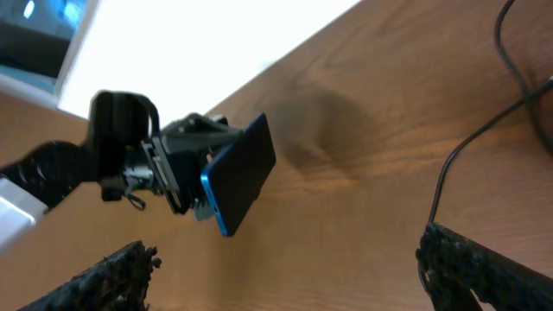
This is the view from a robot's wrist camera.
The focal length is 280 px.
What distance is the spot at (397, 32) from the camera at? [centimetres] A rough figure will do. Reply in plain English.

Around 43 cm.

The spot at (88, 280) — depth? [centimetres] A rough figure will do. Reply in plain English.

The spot at (88, 280) sits about 7 cm away.

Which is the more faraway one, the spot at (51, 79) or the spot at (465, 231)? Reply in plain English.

The spot at (51, 79), I'd say.

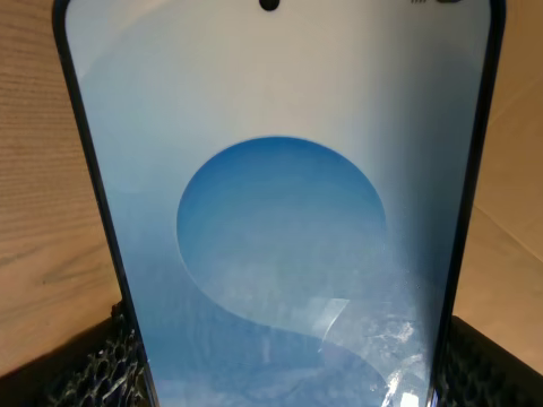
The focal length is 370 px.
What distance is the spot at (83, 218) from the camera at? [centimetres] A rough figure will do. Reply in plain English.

Around 28 cm.

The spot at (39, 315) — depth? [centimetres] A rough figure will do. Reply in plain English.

The spot at (39, 315) sits about 33 cm away.

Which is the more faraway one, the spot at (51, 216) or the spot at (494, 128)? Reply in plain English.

The spot at (494, 128), I'd say.

